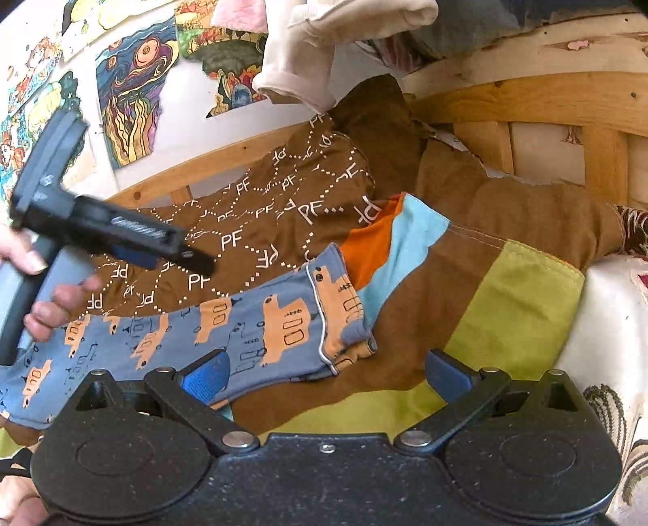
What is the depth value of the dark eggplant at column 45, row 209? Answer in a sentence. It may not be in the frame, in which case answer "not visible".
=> not visible
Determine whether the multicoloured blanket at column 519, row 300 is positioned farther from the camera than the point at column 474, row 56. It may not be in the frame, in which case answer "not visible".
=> no
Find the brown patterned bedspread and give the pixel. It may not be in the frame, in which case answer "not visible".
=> column 259, row 227
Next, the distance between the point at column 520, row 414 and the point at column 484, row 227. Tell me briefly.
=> Roughly 13.4 centimetres.
